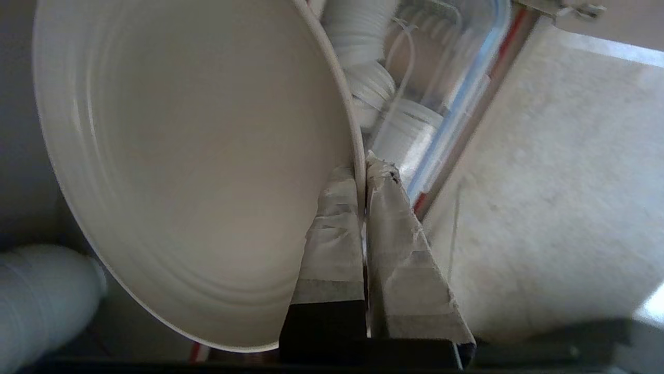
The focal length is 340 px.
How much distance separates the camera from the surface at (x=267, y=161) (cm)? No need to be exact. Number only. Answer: 18
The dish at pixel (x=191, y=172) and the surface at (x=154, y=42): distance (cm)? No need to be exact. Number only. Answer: 7
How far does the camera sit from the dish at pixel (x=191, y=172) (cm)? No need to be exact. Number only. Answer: 20
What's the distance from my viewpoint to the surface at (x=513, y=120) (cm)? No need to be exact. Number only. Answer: 59
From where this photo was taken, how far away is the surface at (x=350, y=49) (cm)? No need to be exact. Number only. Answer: 40
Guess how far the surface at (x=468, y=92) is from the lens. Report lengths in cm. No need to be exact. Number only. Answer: 34
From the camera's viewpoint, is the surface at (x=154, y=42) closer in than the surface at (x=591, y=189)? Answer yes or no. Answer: Yes
